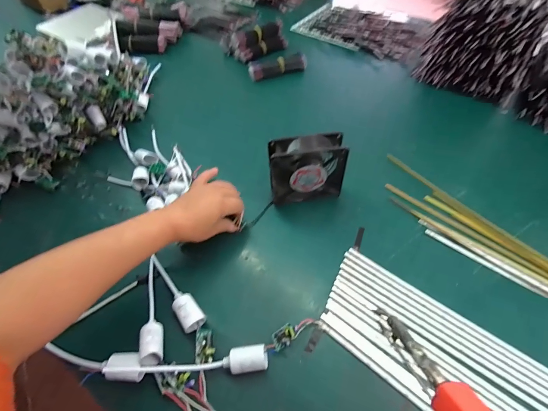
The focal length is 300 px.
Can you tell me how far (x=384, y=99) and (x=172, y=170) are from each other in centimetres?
56.3

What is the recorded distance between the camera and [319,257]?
47.4 cm

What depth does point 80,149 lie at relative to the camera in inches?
25.56

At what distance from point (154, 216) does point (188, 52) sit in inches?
28.96

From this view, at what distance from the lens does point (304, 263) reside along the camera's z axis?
1.549ft

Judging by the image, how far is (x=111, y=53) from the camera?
2.277 ft

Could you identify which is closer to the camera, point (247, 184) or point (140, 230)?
point (140, 230)

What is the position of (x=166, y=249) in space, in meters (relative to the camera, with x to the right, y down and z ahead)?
(-0.176, 0.072, 0.497)

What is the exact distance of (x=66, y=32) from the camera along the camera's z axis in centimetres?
109.8

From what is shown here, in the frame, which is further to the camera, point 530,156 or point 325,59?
point 325,59

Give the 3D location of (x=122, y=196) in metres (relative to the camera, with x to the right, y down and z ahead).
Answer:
(-0.285, -0.017, 0.570)

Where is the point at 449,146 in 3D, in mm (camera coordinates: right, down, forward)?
(405, -135, 698)

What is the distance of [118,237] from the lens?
362mm

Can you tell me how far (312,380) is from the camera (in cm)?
37.6

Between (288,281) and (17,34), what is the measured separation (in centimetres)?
65.3

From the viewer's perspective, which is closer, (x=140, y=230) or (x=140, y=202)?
(x=140, y=230)

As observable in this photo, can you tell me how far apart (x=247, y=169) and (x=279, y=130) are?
5.39 inches

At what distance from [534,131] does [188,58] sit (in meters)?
0.903

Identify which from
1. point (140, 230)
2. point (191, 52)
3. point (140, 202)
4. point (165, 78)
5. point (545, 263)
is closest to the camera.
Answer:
point (140, 230)

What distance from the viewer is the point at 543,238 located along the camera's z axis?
1.574 ft

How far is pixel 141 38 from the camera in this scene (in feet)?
3.040

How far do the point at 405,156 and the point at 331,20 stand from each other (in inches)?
22.81

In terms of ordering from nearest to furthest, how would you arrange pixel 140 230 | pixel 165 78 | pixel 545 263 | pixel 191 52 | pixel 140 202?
1. pixel 140 230
2. pixel 545 263
3. pixel 140 202
4. pixel 165 78
5. pixel 191 52
